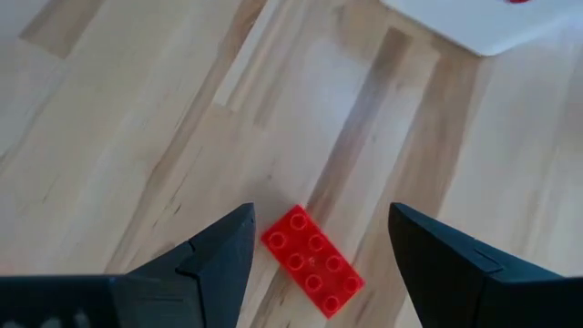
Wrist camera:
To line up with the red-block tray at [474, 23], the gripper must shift right.
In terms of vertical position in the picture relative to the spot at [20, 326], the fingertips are further up.
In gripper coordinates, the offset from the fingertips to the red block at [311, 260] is 0 cm to the left, 6 cm down and 5 cm forward.
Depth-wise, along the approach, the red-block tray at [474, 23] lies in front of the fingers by 12 cm.
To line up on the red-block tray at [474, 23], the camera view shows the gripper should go up.
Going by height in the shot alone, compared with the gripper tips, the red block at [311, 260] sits lower.
